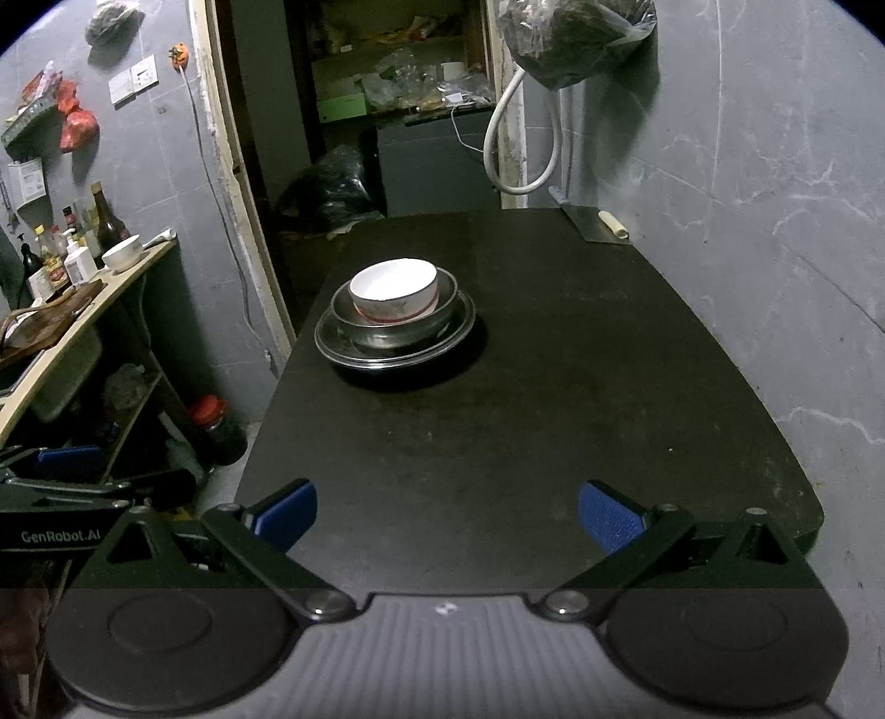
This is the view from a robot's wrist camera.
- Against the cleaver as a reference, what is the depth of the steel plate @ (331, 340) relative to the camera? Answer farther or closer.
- closer
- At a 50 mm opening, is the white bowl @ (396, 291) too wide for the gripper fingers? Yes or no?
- yes
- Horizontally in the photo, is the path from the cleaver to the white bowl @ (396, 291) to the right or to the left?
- left
